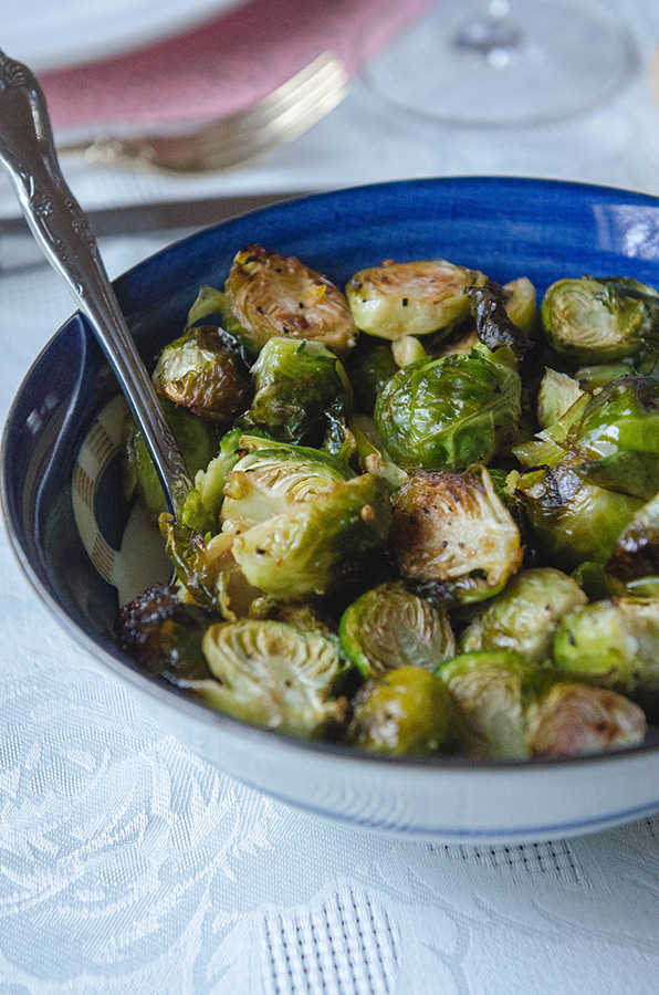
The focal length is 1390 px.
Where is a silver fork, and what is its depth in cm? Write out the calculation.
Pixel: (232, 127)
Edge pixels: (60, 154), (347, 90)
Apparent span = sqrt((347 - 60)^2 + (154 - 90)^2) = 294 px
True span: about 10.9 cm
Depth = focal length * true span / apparent span = 1390 * 10.9 / 294 = 51.5 cm
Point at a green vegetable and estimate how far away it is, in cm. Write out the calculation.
Pixel: (273, 676)
Edge pixels: (204, 651), (345, 702)
Apparent span = sqrt((345 - 204)^2 + (702 - 651)^2) = 150 px
True span: about 3.0 cm
Depth = focal length * true span / apparent span = 1390 * 3.0 / 150 = 27.8 cm
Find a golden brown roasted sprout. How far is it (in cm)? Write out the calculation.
Pixel: (285, 303)
Edge pixels: (228, 279), (357, 333)
Apparent span = sqrt((357 - 228)^2 + (333 - 279)^2) = 140 px
True span: about 3.5 cm
Depth = focal length * true span / apparent span = 1390 * 3.5 / 140 = 34.8 cm
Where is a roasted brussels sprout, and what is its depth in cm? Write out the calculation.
Pixel: (317, 542)
Edge pixels: (247, 577), (389, 505)
Apparent span = sqrt((389 - 247)^2 + (577 - 505)^2) = 159 px
True span: about 3.4 cm
Depth = focal length * true span / apparent span = 1390 * 3.4 / 159 = 29.7 cm
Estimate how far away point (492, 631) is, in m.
0.293
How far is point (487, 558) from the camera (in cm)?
29.6
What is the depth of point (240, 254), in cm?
35.2
